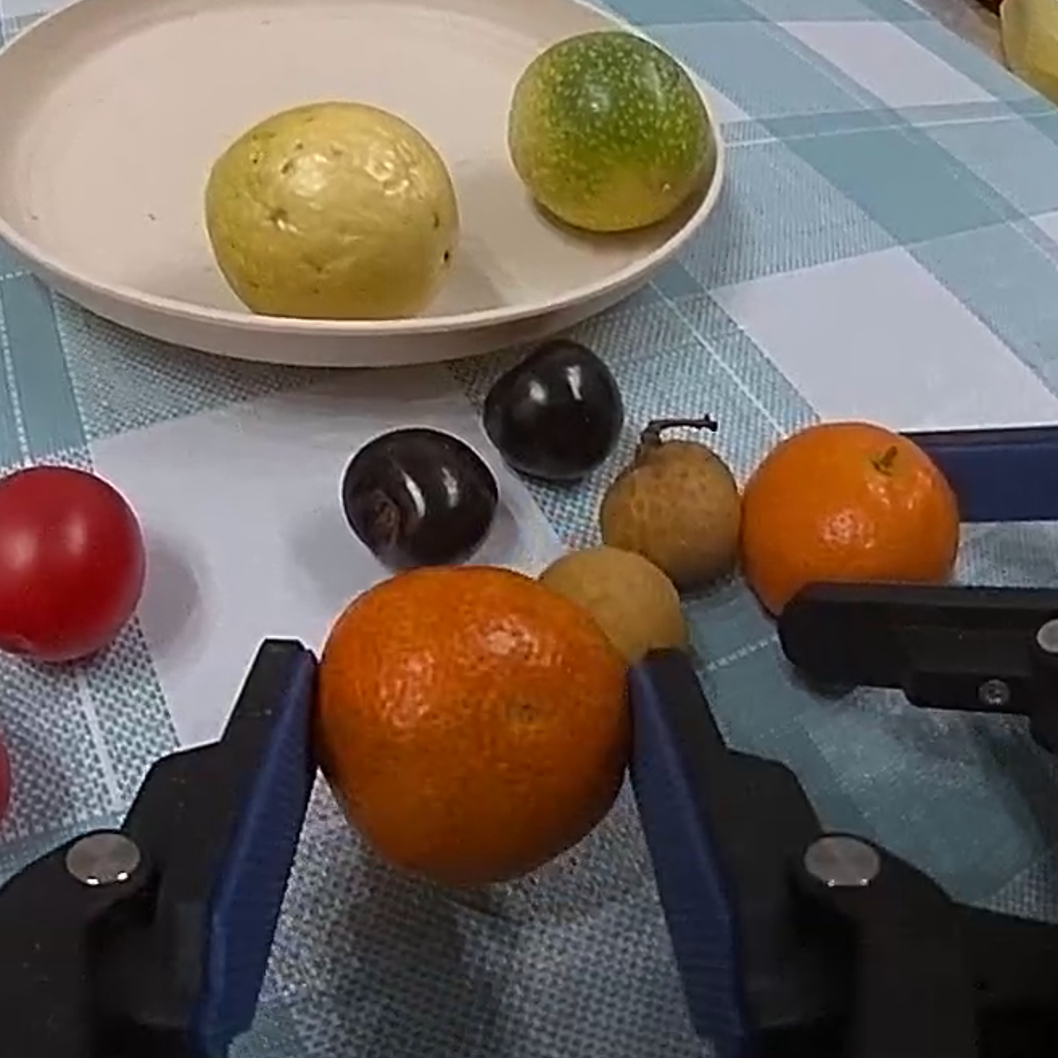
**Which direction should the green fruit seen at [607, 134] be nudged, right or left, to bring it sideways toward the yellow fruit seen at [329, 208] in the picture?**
left

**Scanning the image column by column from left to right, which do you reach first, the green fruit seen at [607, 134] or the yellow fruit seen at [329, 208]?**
the yellow fruit

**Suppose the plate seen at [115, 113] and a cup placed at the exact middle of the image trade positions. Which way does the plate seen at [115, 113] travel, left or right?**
right

